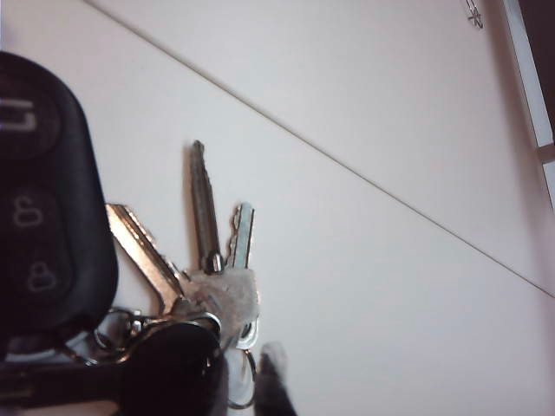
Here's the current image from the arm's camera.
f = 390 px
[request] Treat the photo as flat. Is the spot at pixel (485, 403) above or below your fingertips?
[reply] below
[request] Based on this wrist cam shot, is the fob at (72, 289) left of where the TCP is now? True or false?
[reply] true
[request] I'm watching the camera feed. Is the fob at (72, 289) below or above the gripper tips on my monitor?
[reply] above
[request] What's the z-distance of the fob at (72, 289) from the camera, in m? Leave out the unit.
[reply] 0.09
